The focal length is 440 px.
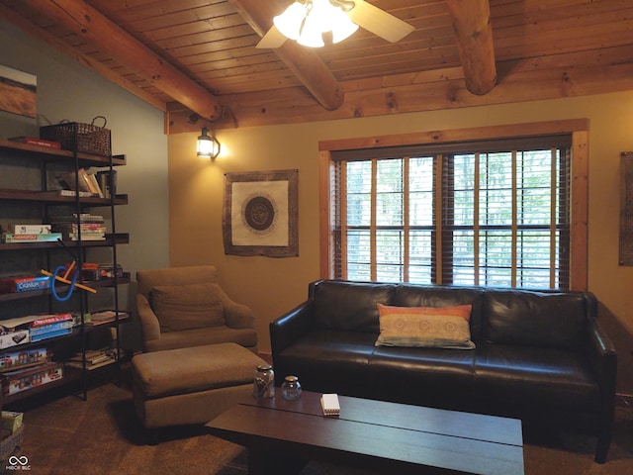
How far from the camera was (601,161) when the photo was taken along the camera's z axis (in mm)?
3146

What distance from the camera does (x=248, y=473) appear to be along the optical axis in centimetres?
199

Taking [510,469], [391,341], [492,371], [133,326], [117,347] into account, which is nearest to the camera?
[510,469]

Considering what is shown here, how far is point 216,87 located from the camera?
417 centimetres

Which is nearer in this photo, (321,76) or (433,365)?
(433,365)

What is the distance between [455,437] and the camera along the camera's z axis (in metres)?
1.83

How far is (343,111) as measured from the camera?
12.7 feet

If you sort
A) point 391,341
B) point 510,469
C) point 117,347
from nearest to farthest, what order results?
point 510,469 → point 391,341 → point 117,347

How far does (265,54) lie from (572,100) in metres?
2.37

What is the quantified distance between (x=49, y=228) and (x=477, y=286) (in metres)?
3.18

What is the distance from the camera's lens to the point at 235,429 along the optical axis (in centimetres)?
190

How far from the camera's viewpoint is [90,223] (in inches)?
132

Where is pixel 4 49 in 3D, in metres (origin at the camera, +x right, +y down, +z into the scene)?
(-2.20, -1.32, 3.07)

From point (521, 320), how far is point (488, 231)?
819 millimetres

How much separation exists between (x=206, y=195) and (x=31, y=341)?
2.06 metres

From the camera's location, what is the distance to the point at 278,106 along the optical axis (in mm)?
4090

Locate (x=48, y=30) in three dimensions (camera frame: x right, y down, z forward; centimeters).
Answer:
(-205, -159, 333)

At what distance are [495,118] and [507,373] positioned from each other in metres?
1.97

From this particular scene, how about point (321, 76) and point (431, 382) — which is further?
point (321, 76)

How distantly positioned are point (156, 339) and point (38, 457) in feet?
3.41

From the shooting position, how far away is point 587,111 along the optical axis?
3.17m

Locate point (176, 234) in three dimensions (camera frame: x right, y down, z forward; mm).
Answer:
(-1466, -36, 4562)
